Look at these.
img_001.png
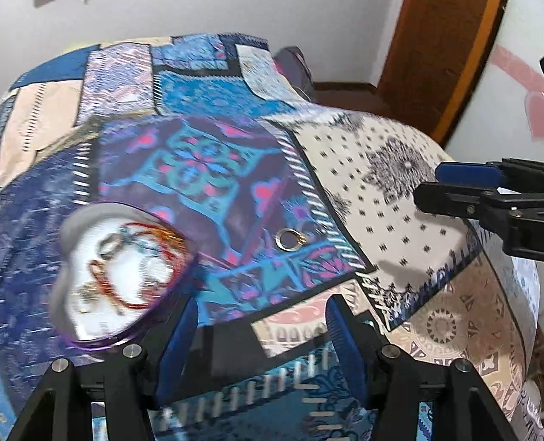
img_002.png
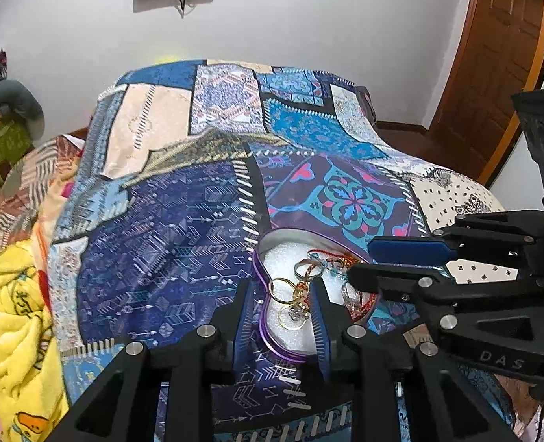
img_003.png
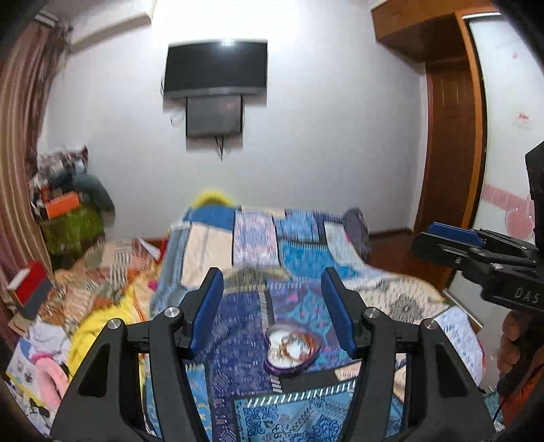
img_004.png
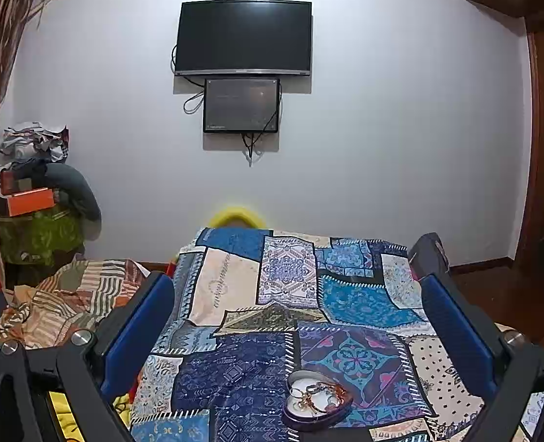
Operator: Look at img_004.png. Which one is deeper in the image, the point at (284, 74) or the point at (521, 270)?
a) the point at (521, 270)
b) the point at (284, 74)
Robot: a
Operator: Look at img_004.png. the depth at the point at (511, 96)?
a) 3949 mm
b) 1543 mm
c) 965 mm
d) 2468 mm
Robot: b
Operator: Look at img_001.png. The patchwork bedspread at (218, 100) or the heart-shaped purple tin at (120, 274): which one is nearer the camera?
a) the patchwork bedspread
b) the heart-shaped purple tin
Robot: b
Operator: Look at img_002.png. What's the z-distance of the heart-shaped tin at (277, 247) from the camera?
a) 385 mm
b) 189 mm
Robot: b
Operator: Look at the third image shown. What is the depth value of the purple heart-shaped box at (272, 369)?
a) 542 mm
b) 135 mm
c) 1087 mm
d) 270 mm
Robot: d
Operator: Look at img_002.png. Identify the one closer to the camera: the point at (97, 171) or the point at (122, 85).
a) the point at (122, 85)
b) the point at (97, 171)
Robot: b
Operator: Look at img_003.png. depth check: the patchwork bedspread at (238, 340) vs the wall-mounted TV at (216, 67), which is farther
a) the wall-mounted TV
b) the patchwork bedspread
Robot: a
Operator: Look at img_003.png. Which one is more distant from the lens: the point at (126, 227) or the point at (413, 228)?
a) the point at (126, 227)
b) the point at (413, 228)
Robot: b
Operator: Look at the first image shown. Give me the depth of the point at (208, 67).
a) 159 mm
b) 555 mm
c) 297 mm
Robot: b
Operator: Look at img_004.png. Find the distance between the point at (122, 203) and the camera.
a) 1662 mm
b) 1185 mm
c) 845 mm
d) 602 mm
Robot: a
